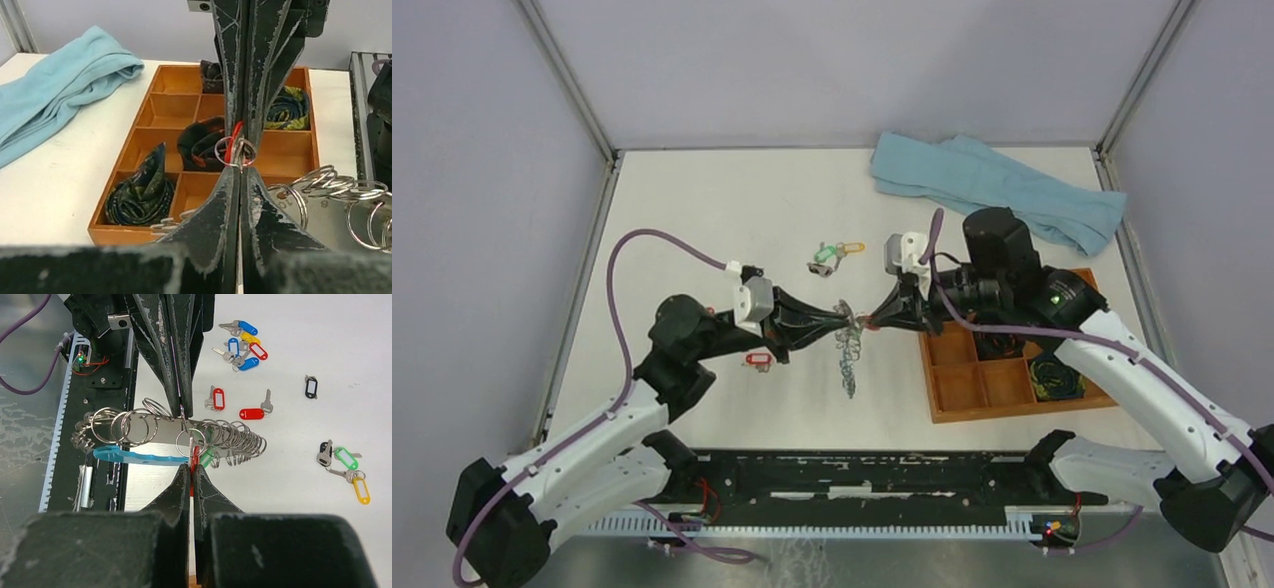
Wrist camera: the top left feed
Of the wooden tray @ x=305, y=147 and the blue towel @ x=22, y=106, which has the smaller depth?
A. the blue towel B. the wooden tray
B. the wooden tray
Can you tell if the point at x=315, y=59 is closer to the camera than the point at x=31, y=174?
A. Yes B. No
B. No
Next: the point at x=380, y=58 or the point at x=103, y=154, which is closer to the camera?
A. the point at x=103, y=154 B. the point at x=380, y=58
A. the point at x=103, y=154
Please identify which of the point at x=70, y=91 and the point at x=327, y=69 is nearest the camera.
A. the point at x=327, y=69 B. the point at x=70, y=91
B. the point at x=70, y=91
